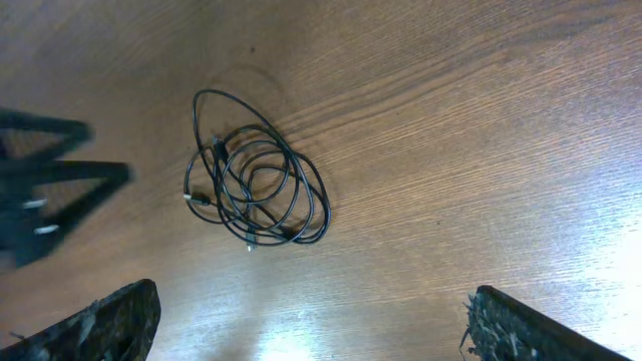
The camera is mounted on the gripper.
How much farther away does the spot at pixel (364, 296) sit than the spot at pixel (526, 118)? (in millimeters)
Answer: around 85 mm
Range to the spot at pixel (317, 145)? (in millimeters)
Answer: around 322 mm
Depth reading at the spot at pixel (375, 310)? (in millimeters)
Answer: around 334 mm
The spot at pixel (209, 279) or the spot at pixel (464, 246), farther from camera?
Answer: the spot at pixel (209, 279)
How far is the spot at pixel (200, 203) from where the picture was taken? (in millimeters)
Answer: around 387 mm
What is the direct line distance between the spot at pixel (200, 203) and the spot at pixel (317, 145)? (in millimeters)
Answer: around 166 mm
